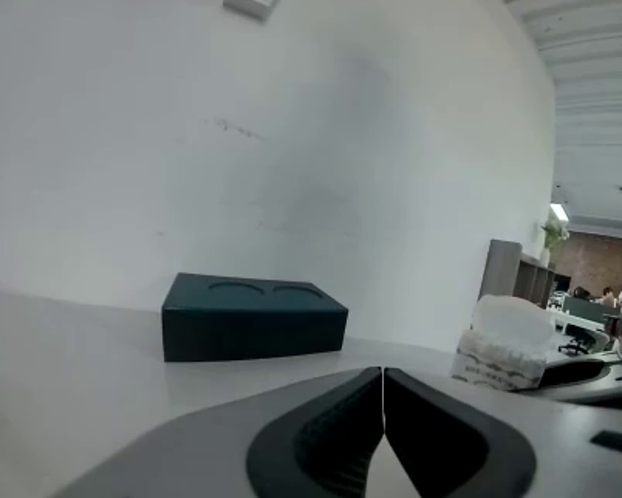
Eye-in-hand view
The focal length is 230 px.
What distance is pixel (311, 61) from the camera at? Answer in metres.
0.398 metres
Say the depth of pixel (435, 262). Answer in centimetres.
62.1 centimetres
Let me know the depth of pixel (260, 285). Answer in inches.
15.7 inches
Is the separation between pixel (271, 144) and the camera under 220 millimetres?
nope
